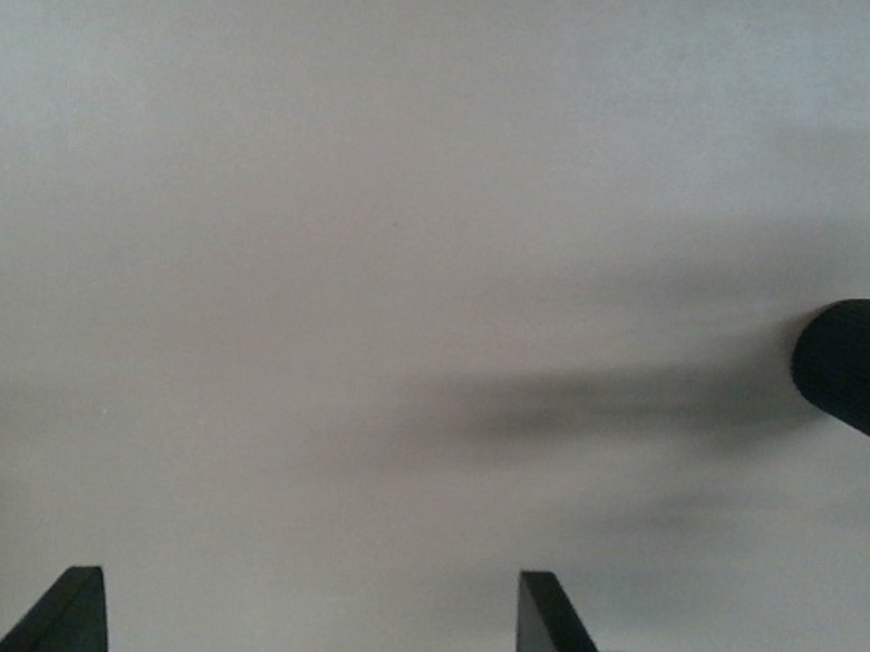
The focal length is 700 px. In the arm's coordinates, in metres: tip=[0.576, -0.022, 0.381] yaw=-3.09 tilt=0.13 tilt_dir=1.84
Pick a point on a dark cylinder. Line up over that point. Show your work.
Dark cylinder: pixel (865, 359)
Going straight down, the gripper lands at: (330, 297)
Offset right in the image ≈ 0.349 m
Offset up in the image ≈ -0.034 m
Image right, in the arm's axes = (cos(yaw), sin(yaw)) = (cos(-3.09), sin(-3.09)) = (-0.999, -0.052)
Image up, in the arm's axes = (-sin(yaw), cos(yaw)) = (0.052, -0.999)
Move = offset right × image right + offset up × image up = 0.349 × (-0.999, -0.052) + (-0.034) × (0.052, -0.999) = (-0.350, 0.016) m
New position = tip + move = (0.576, -0.022) + (-0.350, 0.016) = (0.226, -0.006) m
Distance to move = √((-0.350)² + 0.016²) = 0.350 m
Lined up before moving (within 0.02 m)? 0.350 ≥ 0.02, so no
